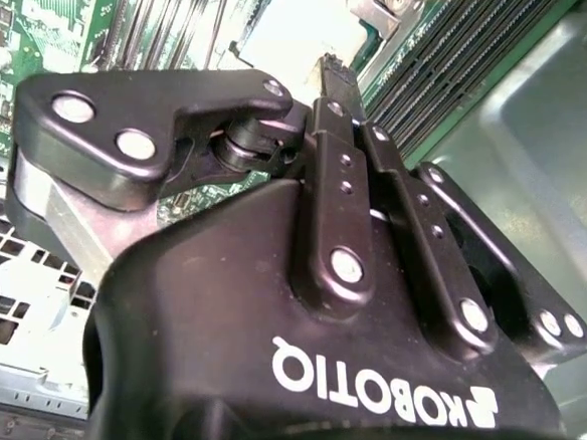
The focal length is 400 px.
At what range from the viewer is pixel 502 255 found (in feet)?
0.31

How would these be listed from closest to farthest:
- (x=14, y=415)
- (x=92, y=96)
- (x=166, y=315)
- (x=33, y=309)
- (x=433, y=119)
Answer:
(x=166, y=315) < (x=92, y=96) < (x=433, y=119) < (x=33, y=309) < (x=14, y=415)

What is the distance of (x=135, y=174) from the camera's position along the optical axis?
0.07 metres

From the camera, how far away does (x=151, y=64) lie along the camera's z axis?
181mm

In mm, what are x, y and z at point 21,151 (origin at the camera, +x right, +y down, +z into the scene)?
(-48, -12, 69)

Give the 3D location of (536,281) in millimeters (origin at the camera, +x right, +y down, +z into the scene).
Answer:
(56, 14, 93)

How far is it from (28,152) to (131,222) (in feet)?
0.07

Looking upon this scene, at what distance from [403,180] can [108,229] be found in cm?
6.5

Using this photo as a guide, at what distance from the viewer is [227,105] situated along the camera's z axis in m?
0.09

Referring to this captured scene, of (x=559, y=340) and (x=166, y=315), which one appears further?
(x=559, y=340)

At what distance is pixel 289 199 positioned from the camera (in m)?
0.08

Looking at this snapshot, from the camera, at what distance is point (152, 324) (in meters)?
0.05

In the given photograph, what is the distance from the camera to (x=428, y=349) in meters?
0.07

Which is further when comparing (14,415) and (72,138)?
(14,415)

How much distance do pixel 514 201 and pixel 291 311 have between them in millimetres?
138

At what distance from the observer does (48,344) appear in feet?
0.66

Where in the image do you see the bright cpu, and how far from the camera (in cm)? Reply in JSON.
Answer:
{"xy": [296, 27], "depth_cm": 16.6}

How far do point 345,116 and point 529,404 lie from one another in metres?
0.08
